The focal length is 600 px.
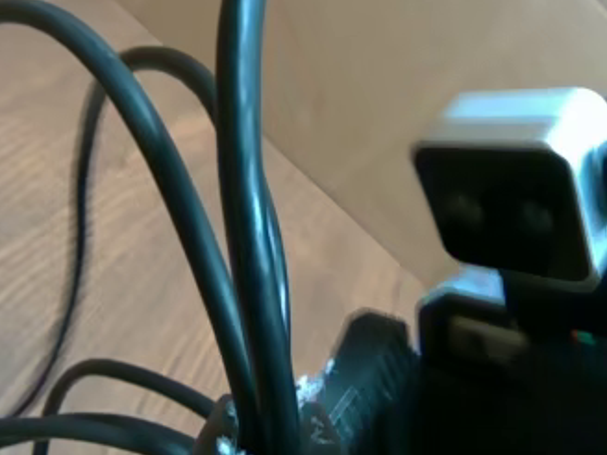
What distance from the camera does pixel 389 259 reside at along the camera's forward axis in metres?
0.886

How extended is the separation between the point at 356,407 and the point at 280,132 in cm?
71.2

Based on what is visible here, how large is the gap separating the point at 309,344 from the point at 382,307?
0.166 metres

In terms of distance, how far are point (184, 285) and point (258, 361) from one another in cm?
52.6

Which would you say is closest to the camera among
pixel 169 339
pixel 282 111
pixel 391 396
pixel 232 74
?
pixel 232 74

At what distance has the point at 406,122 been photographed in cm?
79.4

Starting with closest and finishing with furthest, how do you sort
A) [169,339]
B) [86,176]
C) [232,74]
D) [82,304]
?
[232,74]
[82,304]
[169,339]
[86,176]

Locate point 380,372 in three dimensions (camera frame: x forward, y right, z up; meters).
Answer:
(0.172, 0.022, -0.041)

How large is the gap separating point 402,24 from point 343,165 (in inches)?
8.13

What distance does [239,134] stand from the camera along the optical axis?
0.077m

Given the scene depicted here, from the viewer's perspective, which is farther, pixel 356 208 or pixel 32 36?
pixel 356 208

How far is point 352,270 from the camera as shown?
80.6 centimetres

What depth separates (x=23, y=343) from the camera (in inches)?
17.72

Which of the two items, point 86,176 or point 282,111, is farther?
point 282,111

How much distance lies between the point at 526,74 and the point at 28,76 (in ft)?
1.861

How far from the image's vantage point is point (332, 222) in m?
0.841

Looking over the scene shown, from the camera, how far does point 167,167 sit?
89 mm

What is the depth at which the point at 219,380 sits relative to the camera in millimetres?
553

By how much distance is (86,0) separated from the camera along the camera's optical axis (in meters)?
0.774

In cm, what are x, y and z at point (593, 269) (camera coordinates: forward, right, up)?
(14.0, 6.7, -1.0)

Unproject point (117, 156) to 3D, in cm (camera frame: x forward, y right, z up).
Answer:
(63.9, -20.0, 7.7)

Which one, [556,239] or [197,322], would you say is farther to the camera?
[197,322]

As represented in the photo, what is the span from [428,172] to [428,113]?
25.71 inches
